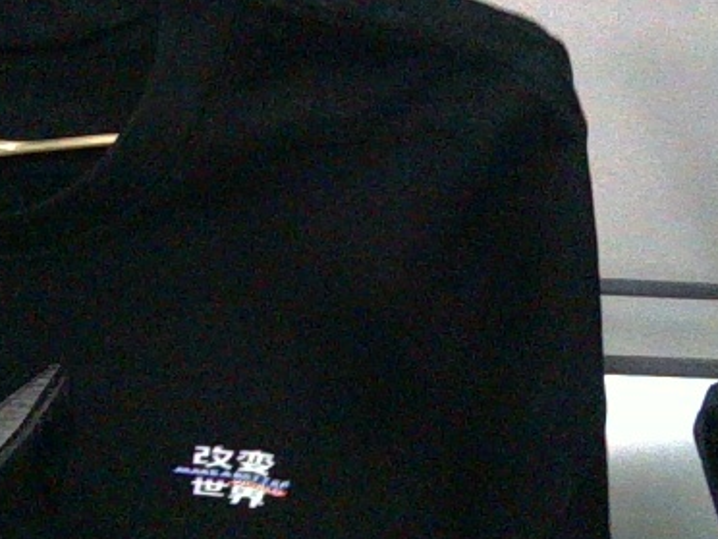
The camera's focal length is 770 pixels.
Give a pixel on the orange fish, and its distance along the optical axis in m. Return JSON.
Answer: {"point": null, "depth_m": null}
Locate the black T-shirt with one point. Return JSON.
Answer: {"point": [329, 226]}
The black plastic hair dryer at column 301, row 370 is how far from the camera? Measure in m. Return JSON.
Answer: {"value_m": null}
